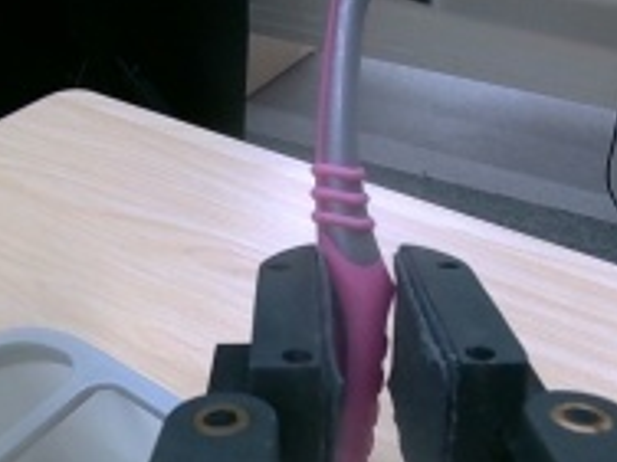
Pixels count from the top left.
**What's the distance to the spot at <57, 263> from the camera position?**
~0.401 metres

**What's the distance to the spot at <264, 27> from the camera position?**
~1.756 metres

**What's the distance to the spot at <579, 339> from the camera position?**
~0.343 metres

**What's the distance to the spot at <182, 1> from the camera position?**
~1.299 metres

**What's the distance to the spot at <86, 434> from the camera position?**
~0.189 metres

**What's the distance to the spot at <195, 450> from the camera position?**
~0.065 metres

